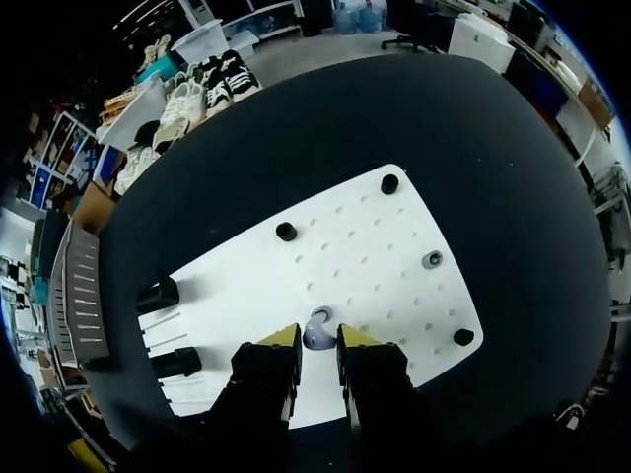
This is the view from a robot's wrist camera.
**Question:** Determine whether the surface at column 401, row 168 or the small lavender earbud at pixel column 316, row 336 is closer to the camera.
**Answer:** small lavender earbud at pixel column 316, row 336

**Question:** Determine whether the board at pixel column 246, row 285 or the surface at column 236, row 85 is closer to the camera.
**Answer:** board at pixel column 246, row 285

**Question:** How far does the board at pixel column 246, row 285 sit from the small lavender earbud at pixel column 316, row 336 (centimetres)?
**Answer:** 7.5

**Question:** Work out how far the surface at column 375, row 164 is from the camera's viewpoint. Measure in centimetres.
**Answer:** 15.9

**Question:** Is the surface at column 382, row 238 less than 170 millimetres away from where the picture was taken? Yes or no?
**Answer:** Yes.

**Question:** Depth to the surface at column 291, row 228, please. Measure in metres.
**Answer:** 0.137

